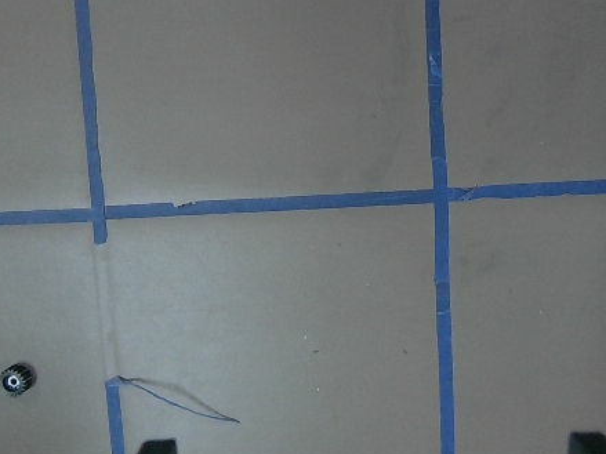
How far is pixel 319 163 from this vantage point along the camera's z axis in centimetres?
45.2

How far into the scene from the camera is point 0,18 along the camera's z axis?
45.4cm

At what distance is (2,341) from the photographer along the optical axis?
48.7 centimetres

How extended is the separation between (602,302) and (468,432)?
0.135 metres

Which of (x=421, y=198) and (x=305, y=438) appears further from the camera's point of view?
(x=305, y=438)

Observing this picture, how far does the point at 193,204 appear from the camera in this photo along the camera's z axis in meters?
0.463

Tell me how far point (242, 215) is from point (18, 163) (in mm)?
166

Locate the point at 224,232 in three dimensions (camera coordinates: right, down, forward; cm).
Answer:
(-5.6, 0.4, 46.4)

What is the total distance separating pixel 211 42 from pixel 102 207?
14.2 centimetres

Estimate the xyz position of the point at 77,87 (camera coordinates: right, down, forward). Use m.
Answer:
(-0.159, -0.099, 0.457)

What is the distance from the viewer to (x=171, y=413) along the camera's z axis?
485 millimetres

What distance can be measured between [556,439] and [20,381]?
15.65 inches

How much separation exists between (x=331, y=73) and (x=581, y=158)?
18.3 centimetres

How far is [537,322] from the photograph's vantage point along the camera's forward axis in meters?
0.457

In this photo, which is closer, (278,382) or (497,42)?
(497,42)

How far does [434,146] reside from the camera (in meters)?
0.445

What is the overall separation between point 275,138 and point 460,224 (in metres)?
0.144

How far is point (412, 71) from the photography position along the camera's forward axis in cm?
43.9

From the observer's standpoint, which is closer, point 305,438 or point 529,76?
point 529,76

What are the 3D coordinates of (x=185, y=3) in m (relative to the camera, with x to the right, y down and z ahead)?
(-0.081, -0.154, 0.444)

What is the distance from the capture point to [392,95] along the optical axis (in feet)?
1.452
